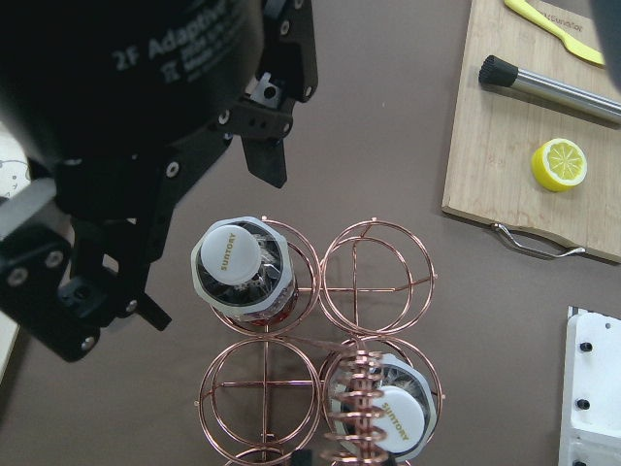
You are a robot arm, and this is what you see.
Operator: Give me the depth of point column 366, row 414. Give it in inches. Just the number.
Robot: 11
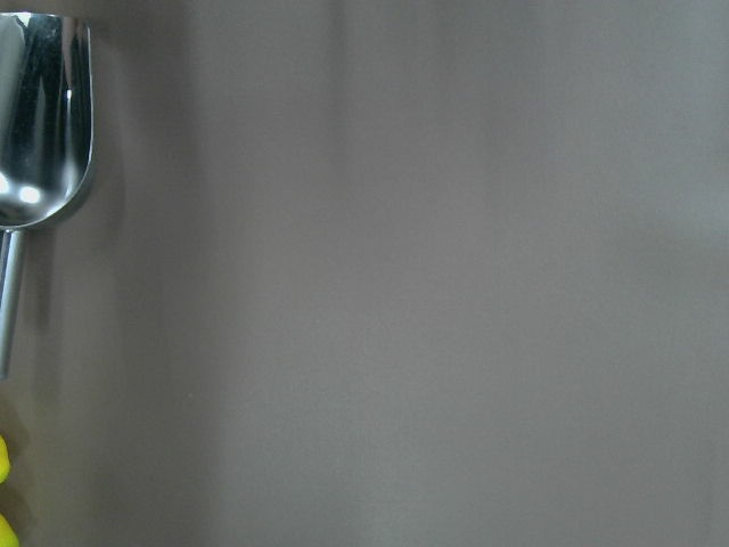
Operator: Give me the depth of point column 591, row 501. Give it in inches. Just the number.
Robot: 15
